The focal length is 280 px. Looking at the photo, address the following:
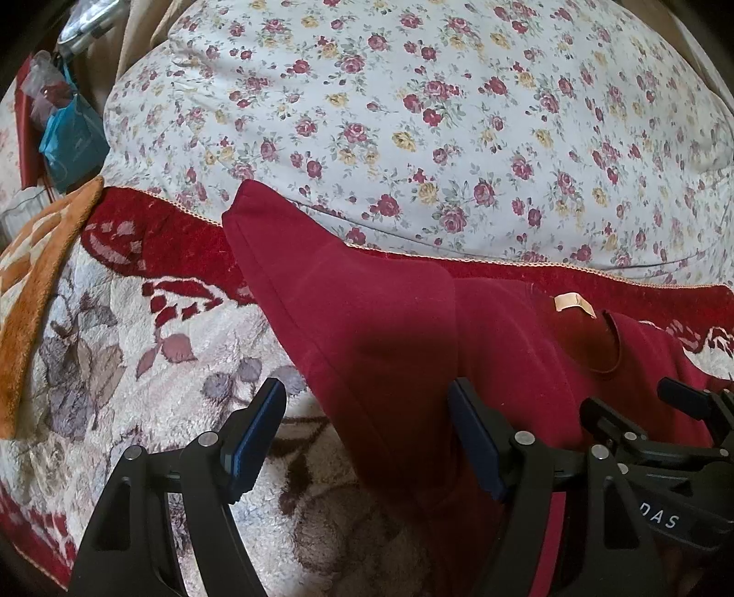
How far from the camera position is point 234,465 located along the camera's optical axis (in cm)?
6.5

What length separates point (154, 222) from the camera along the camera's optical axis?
27.7 cm

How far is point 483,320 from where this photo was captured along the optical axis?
7.58 inches

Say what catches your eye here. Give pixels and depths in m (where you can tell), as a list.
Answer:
- blue plastic bag [69,142]
- tan neck label [573,304]: 0.215 m

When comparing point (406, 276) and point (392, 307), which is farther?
point (406, 276)

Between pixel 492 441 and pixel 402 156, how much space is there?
29.3cm

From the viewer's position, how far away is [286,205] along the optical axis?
1.007 feet

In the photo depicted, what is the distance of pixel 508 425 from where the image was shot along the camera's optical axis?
0.078 metres

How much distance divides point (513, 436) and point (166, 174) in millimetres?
495

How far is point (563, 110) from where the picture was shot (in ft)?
0.742

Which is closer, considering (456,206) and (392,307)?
(392,307)

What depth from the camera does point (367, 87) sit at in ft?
0.871

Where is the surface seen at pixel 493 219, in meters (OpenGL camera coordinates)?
(0.143, 0.100, -0.287)

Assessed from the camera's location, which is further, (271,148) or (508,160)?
(271,148)

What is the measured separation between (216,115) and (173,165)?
0.328ft

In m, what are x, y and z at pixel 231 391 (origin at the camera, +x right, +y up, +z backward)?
(-0.091, -0.056, -0.169)

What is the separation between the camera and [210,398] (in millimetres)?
159

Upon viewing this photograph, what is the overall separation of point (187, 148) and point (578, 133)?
1.769 ft
